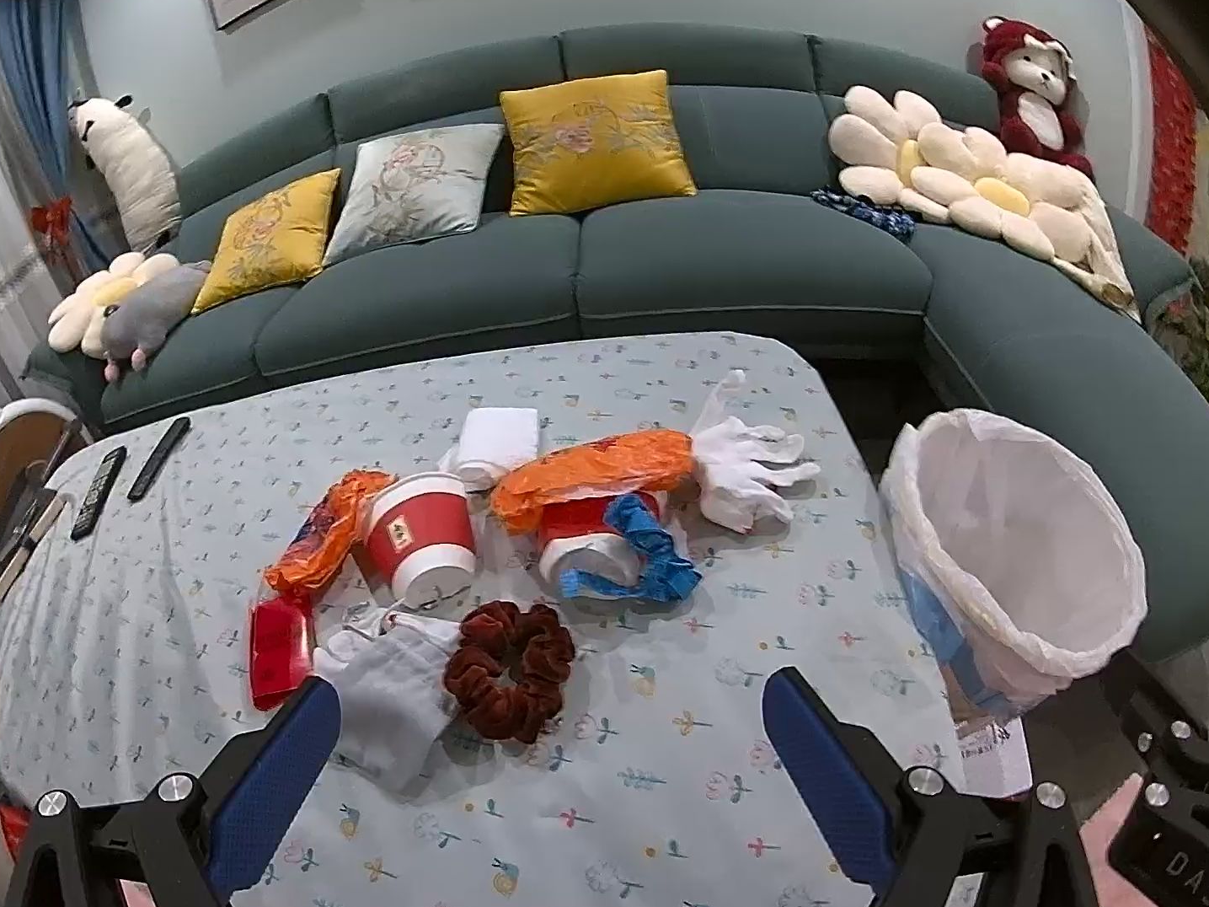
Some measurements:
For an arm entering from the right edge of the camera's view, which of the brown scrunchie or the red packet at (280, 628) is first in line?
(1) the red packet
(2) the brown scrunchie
(2)
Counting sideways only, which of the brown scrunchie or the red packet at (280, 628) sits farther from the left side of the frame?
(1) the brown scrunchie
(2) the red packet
(1)
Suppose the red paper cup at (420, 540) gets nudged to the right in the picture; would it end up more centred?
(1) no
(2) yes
(2)
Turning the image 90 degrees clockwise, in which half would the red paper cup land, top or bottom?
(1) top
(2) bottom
(1)
